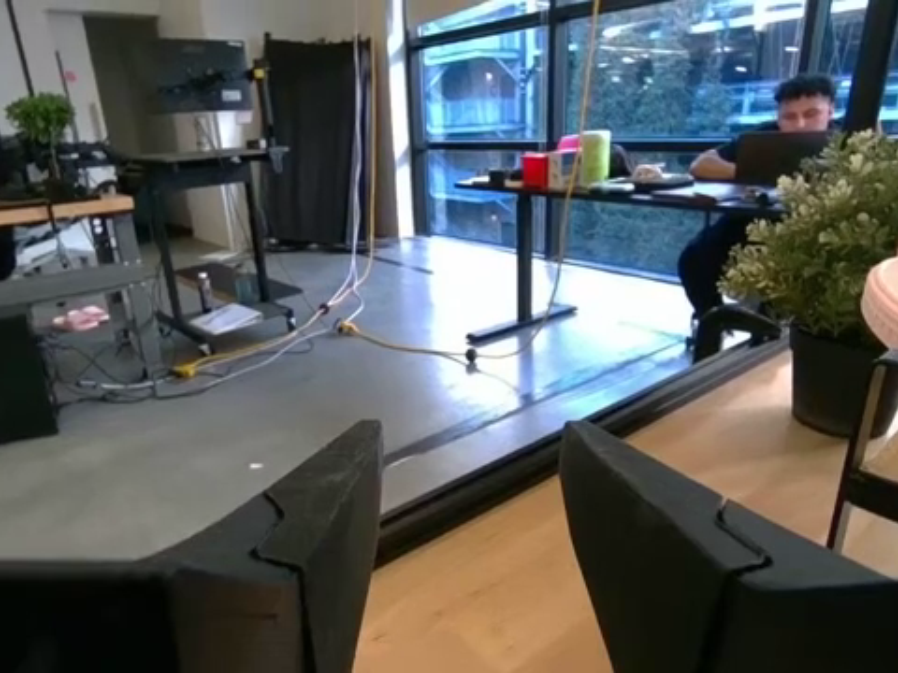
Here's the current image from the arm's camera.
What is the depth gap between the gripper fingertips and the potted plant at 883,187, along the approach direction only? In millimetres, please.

311 mm.

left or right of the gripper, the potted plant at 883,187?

Right.

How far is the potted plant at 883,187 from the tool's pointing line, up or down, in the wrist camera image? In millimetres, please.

16 mm up.

